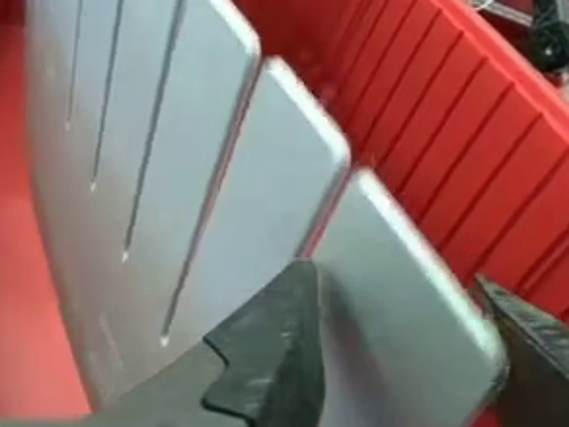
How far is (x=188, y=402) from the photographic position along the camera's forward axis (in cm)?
6.4

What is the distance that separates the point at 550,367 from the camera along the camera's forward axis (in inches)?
2.86

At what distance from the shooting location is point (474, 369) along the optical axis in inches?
3.53

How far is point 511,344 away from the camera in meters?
0.086

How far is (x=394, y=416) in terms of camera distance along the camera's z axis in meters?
0.106

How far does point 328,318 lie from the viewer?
0.117 metres

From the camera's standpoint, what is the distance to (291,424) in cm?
8.1

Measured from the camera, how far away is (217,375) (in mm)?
69

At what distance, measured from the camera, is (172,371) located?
7.0cm
